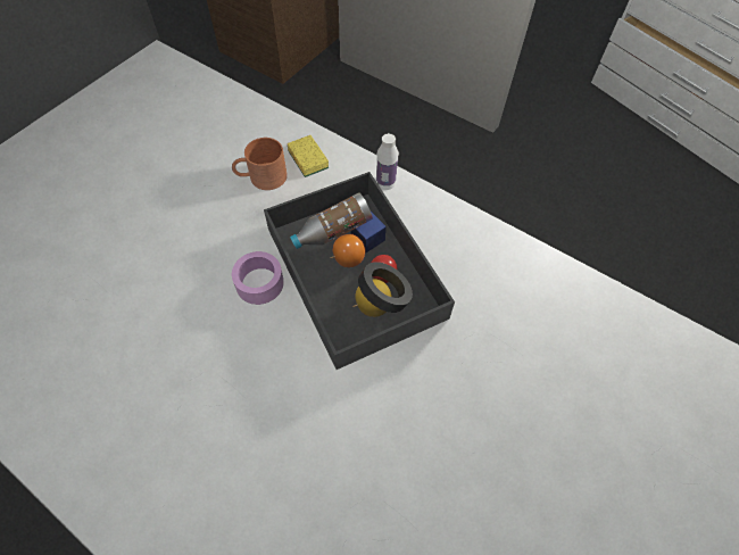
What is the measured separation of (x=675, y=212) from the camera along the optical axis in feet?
7.35

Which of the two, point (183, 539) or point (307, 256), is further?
point (307, 256)

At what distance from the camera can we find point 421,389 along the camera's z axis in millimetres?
1042

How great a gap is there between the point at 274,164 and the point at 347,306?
1.246ft

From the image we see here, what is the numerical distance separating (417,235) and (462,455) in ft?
1.61

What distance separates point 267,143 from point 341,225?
1.076 ft

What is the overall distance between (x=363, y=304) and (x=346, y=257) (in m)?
0.12

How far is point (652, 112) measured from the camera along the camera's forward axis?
2.46 m

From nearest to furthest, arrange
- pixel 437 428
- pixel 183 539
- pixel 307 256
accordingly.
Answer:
pixel 183 539 < pixel 437 428 < pixel 307 256

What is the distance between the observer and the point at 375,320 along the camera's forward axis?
3.656ft

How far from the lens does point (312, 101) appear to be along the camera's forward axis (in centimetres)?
255.4

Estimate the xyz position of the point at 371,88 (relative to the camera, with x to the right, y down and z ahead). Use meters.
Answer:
(0.008, -0.930, 2.612)

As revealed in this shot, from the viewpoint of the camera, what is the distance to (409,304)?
113.5cm

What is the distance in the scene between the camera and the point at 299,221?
1.24 metres

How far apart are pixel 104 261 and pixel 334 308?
1.741ft

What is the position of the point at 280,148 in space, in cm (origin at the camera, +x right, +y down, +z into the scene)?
(-21.3, -30.8, 126.8)

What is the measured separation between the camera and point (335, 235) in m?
1.13

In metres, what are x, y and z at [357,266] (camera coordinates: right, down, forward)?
(-0.027, -0.024, 1.181)

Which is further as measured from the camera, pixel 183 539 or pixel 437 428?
pixel 437 428

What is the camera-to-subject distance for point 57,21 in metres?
1.32

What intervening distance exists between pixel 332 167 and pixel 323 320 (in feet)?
1.40

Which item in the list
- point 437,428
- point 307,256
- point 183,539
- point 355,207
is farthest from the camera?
point 307,256

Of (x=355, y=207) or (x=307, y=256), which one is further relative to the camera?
(x=307, y=256)
